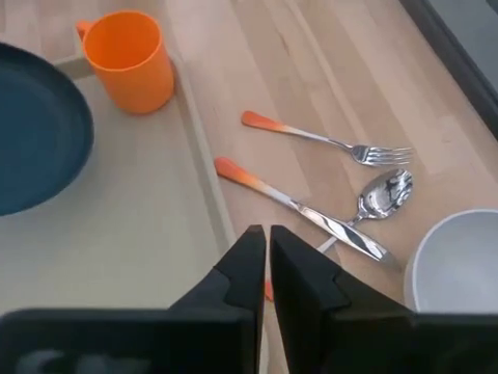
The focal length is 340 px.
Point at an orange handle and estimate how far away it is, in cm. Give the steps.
Location: (253, 119)
Endpoints: (241, 116), (287, 127)
Size in the image = sqrt((287 - 241)**2 + (127 - 116)**2) = 47 px
Physical size ~ 5.8 cm
Depth = focal length * physical size / size in the image = 340 * 5.8 / 47 = 42.0 cm
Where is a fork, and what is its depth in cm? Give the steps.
Location: (371, 156)
Endpoints: (243, 123), (409, 161)
Size in the image = sqrt((409 - 243)**2 + (161 - 123)**2) = 170 px
Physical size ~ 20.4 cm
Depth = focal length * physical size / size in the image = 340 * 20.4 / 170 = 40.8 cm
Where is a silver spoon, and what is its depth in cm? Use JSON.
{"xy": [387, 191], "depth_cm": 36.4}
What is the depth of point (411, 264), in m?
0.294
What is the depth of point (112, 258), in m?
0.361
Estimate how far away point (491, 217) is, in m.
0.306
